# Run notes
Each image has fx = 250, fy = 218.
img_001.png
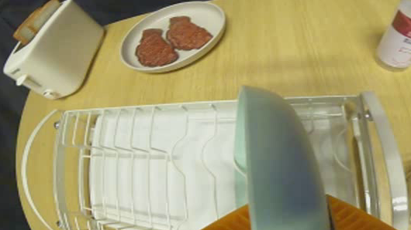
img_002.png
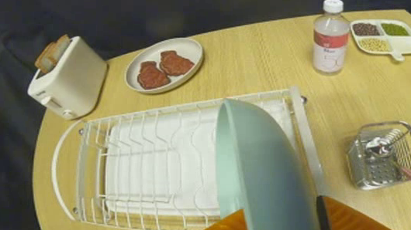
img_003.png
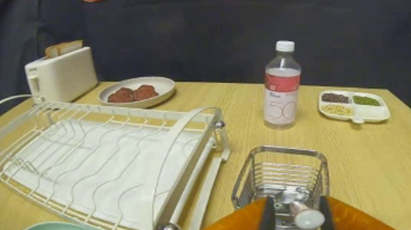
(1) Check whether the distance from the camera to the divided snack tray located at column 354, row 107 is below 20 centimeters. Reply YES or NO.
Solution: NO.
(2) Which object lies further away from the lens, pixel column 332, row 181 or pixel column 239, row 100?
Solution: My answer is pixel column 239, row 100.
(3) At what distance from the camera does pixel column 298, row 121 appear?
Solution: Roughly 45.1 centimeters from the viewpoint.
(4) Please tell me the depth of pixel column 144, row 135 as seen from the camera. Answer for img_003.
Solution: It's roughly 45.0 centimeters from the lens.
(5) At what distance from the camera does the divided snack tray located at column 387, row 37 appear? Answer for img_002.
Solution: Close to 40.8 centimeters.
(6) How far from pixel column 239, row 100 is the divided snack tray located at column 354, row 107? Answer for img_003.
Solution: Approximately 25.2 centimeters.
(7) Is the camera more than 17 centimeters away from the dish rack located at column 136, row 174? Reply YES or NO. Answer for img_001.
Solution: YES.
